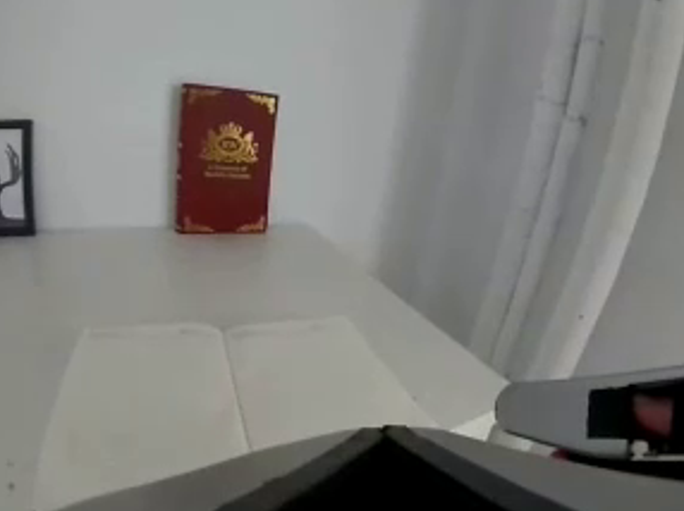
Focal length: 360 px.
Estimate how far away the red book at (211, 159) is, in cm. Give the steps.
Physical size: about 17.1 cm
Endpoints: (177, 158), (270, 163)
Size in pixels = sqrt((270 - 177)^2 + (163 - 158)^2) = 93 px
Depth = focal length * physical size / size in pixels = 360 * 17.1 / 93 = 66.2 cm
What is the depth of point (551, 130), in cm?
64.0
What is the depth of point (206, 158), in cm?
60.6
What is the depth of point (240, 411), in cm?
26.6
